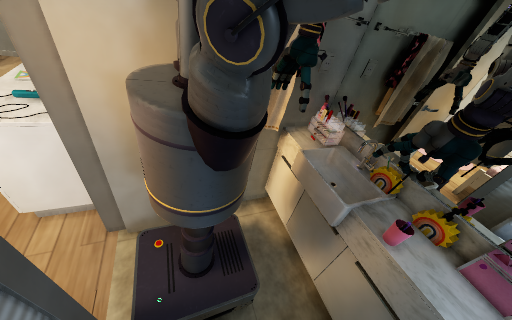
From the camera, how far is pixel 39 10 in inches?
25.51

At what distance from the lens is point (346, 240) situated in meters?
0.992

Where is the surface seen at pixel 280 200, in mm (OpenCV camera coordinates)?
(201, 332, 1610)

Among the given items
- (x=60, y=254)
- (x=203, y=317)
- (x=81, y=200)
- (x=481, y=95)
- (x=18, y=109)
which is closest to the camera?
(x=481, y=95)

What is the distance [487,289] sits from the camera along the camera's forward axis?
28.13 inches

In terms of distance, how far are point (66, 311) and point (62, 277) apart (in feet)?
2.835

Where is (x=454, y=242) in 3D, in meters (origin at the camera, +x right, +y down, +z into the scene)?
(0.878, 0.365, 0.870)

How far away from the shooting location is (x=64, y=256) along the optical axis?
1263 millimetres

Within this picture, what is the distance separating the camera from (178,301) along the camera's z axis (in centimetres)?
97.8

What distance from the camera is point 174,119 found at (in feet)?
1.281

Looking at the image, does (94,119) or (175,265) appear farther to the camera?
(175,265)

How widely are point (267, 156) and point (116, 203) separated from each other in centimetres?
109.9

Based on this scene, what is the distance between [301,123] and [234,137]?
3.933 feet

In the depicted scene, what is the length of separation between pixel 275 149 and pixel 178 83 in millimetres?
1169

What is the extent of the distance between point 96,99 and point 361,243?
4.362 ft

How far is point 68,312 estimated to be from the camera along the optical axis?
605 mm

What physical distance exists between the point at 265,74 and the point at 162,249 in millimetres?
1184

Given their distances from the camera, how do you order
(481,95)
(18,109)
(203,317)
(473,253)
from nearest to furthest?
(481,95) → (473,253) → (203,317) → (18,109)

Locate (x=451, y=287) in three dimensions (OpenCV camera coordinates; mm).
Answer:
(729, 475, 733)

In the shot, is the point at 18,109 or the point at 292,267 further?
the point at 292,267

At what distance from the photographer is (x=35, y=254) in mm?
1240

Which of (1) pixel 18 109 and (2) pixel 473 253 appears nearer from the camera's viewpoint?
(2) pixel 473 253

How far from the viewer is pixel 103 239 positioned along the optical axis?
1386 millimetres
